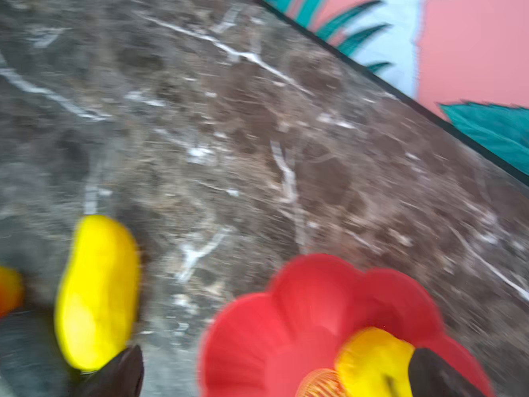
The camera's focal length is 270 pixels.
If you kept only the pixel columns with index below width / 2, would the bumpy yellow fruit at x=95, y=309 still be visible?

Yes.

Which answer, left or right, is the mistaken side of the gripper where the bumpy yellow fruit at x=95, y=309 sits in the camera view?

Right.

